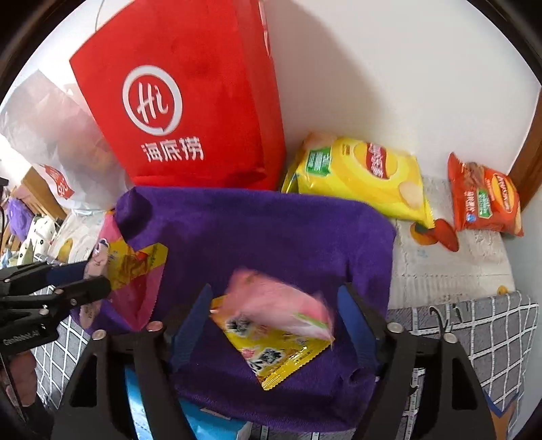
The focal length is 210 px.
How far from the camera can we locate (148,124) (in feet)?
0.577

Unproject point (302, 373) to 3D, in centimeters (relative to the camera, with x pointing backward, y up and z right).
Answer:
(-13.7, -11.4, 2.2)

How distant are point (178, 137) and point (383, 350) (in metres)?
0.238

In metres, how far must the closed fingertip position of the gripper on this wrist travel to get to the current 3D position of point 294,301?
0.016

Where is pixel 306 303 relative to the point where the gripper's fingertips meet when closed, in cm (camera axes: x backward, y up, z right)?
(-0.4, -1.3, 2.0)

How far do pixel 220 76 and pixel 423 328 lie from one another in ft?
0.908

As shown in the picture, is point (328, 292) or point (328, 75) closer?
point (328, 292)

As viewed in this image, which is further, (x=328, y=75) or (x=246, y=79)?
(x=328, y=75)

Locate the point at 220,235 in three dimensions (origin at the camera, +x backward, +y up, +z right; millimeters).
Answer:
(-229, -6, -61)

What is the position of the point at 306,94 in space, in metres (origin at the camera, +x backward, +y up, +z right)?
(-0.227, 0.174, 0.040)

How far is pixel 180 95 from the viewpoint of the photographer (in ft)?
0.477

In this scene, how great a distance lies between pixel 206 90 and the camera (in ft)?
0.455

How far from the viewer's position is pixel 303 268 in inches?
7.73

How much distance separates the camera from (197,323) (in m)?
0.087

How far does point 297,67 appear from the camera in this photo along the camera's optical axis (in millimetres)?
197

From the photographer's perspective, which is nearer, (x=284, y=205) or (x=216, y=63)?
(x=216, y=63)

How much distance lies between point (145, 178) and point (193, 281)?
0.172m

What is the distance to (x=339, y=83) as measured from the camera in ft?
0.670

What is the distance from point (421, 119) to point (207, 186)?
1.001 feet

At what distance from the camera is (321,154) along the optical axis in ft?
0.749

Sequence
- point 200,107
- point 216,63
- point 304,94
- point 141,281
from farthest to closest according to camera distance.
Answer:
point 304,94
point 141,281
point 200,107
point 216,63

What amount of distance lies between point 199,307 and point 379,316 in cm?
8.3

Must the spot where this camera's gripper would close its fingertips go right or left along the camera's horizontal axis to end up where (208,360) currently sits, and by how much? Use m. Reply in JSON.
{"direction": "left", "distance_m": 0.059}

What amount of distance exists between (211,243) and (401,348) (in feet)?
0.677

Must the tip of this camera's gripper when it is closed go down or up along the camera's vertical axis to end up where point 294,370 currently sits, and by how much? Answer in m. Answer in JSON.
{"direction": "down", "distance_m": 0.070}

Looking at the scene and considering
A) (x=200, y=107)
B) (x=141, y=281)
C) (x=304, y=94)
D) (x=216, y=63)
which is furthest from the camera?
(x=304, y=94)

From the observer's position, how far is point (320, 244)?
0.681 feet
